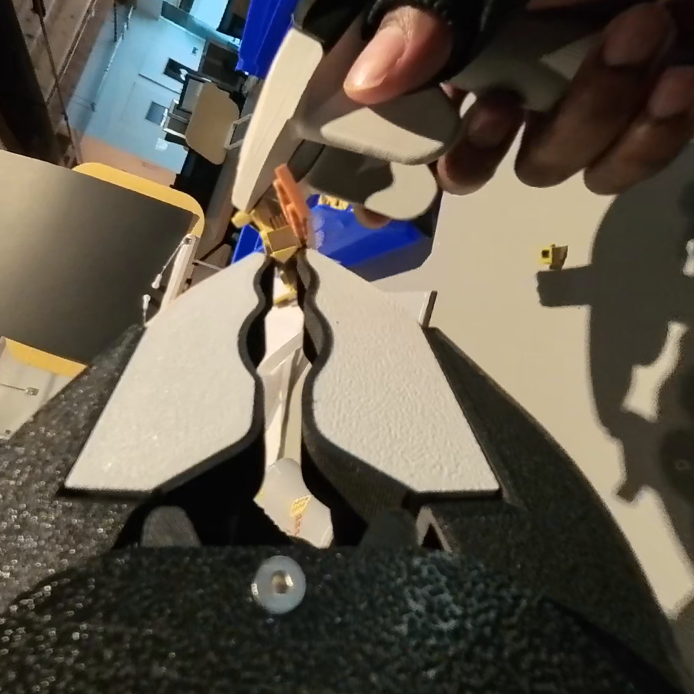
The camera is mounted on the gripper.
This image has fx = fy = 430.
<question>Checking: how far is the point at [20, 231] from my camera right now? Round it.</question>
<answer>~61 centimeters</answer>
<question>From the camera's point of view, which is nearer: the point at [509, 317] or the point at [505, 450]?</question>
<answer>the point at [505, 450]</answer>
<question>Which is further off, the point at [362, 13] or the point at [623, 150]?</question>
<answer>the point at [623, 150]</answer>
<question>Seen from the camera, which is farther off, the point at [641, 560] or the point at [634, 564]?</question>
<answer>the point at [641, 560]</answer>
